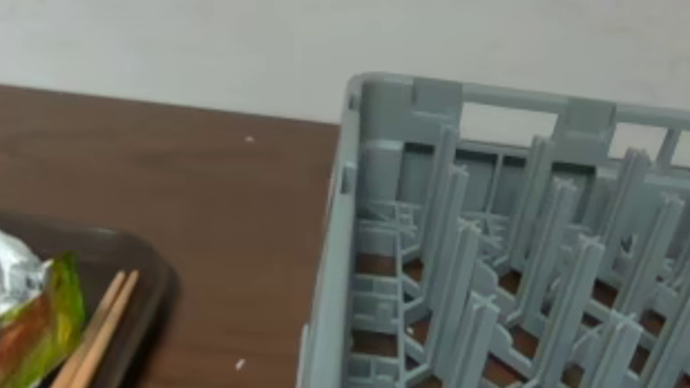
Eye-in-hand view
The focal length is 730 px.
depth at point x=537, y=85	60 centimetres
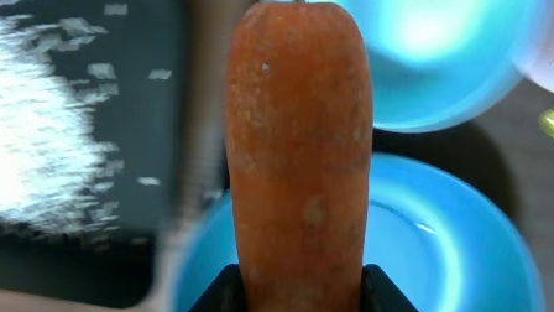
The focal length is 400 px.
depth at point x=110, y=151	25 centimetres
